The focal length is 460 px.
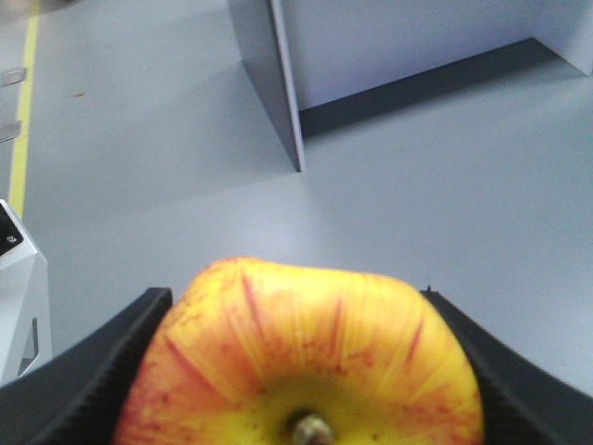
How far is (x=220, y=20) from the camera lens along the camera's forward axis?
2.30m

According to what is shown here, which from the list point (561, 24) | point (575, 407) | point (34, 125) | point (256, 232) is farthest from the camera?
point (34, 125)

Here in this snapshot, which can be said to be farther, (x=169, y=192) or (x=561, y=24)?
(x=561, y=24)

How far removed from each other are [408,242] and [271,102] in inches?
27.52

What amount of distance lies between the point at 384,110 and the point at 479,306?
839 millimetres

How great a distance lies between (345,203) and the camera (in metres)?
1.48

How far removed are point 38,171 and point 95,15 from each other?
1.18 metres

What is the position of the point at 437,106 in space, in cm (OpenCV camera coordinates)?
(52.7, -37.8, 172.2)

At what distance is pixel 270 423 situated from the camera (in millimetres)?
85

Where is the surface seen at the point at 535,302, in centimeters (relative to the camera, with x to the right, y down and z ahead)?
(61.3, 24.6, 118.9)

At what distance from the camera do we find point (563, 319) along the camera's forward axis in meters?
1.15

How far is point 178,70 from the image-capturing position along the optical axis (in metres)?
2.07

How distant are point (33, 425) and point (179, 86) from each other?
2.05 m

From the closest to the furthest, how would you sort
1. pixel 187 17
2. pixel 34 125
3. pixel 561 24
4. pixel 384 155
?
pixel 384 155 < pixel 561 24 < pixel 34 125 < pixel 187 17

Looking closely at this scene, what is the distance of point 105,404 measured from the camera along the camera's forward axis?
0.08 metres

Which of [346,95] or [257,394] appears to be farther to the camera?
[346,95]

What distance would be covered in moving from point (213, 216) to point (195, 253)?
149 mm

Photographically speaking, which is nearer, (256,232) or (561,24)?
(256,232)

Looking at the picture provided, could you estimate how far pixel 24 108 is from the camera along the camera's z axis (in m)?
2.02

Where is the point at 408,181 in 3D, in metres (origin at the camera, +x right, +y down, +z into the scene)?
(0.366, -0.085, 1.507)

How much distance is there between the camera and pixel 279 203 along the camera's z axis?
151.3cm

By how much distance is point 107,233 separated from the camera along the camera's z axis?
1517mm

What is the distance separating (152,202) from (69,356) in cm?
155.7
